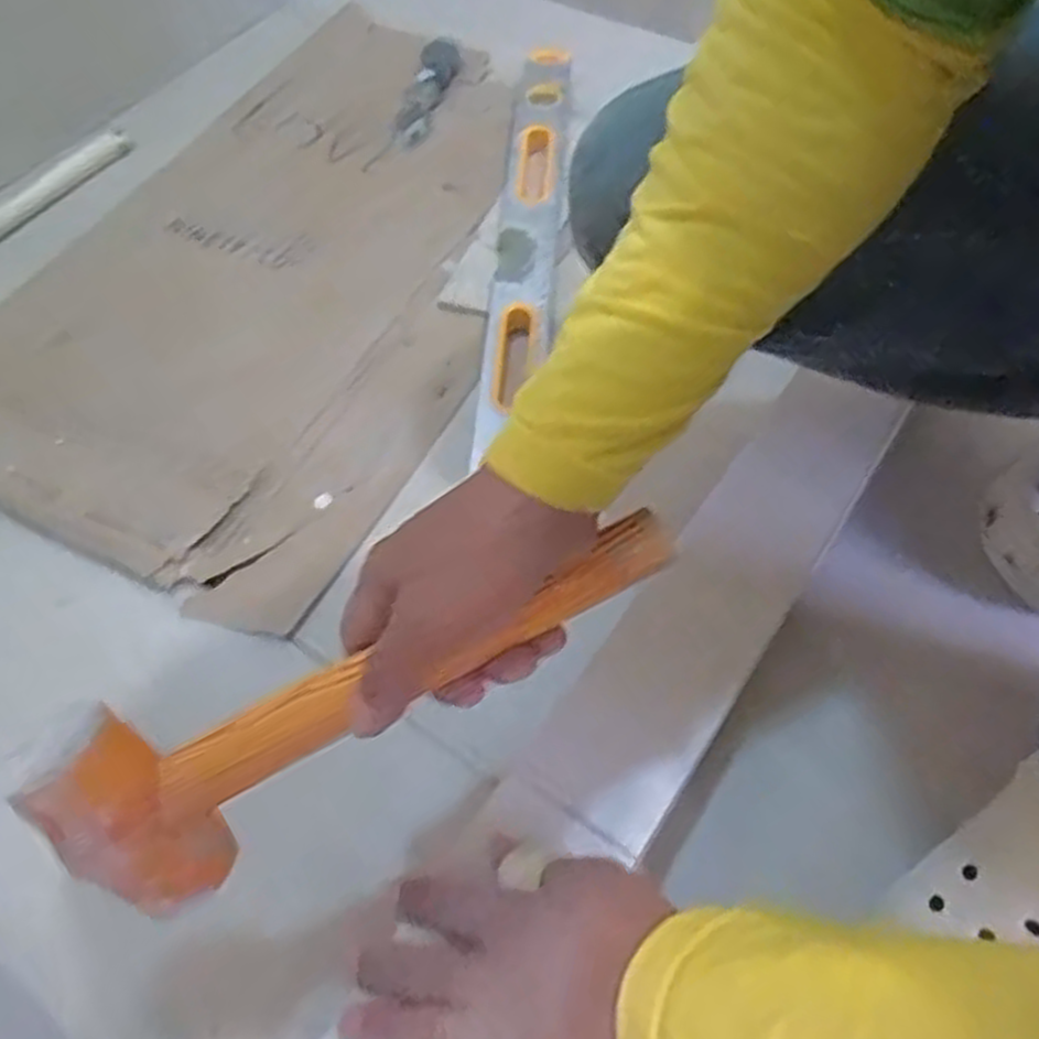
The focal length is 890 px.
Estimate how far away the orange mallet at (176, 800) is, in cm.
37.7
